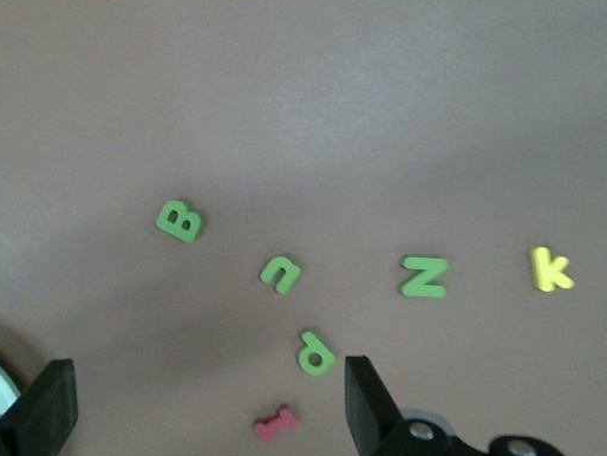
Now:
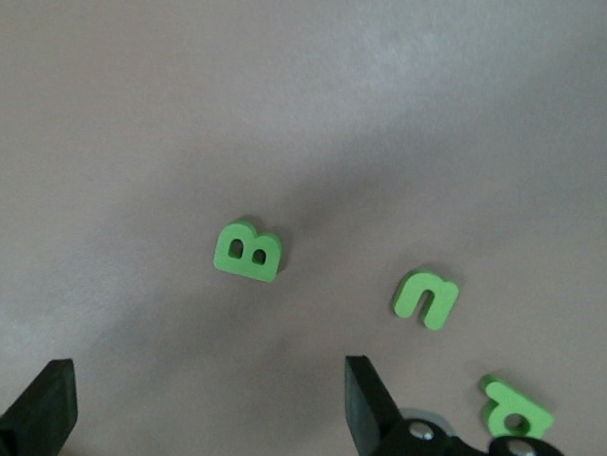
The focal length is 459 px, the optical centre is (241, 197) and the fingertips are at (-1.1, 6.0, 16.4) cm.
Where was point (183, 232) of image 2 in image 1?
[140, 198]
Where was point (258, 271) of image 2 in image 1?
[183, 234]
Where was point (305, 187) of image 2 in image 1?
[225, 188]
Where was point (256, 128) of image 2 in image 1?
[204, 144]
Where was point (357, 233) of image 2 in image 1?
[249, 224]
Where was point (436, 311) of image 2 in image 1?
[284, 282]
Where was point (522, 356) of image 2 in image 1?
[327, 319]
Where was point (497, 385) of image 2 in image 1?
[309, 334]
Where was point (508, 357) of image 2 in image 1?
[319, 319]
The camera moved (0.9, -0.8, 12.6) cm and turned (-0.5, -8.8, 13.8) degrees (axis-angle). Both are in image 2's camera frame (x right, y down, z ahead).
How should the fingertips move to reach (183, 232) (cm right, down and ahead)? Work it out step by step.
In image 1: (140, 198)
Lens distortion: small
Without the rotation = (140, 198) rotated by (0.5, 8.8, -13.8) degrees = (214, 209)
Shift in x = 214 - 183 = 31 px
Pixels from centre = 214 - 241 = -27 px
Depth = (focal length · move right - pixels from centre · move ahead) / shift = (459 · 0.9 - (-27) · 12.6) / 31 = (413.1 - (-340.2)) / 31 = 753.3 / 31 = 24.3 cm
Right of the camera = (x - centre x) · depth / focal length = (183 - 241) · 24.3 / 459 = -3.1 cm
Down from the camera = (y - centre y) · depth / focal length = (232 - 197) · 24.3 / 459 = 1.9 cm
From the fingertips = (right, down, depth) - fingertips = (-3.1, 1.9, 24.3) - (-1.1, 6.0, 16.4) = (-2.0, -4.1, 7.9) cm
Between the fingers? no
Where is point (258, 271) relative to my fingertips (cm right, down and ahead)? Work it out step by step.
In image 1: (183, 234)
Lens distortion: small
Without the rotation = (183, 234) rotated by (0.5, 8.8, -13.8) degrees = (263, 234)
Shift in y = 234 - 271 = -37 px
Pixels from centre = 234 - 197 = 37 px
Depth = (focal length · move down - pixels from centre · move ahead) / shift = (459 · (-0.8) - 37 · 12.6) / (-37) = (-367.2 - 466.2) / (-37) = -833.4 / (-37) = 22.5 cm
Right of the camera = (x - centre x) · depth / focal length = (258 - 241) · 22.5 / 459 = 0.8 cm
Down from the camera = (y - centre y) · depth / focal length = (271 - 197) · 22.5 / 459 = 3.6 cm
From the fingertips = (right, down, depth) - fingertips = (0.8, 3.6, 22.5) - (-1.1, 6.0, 16.4) = (1.9, -2.4, 6.1) cm
Between the fingers? no
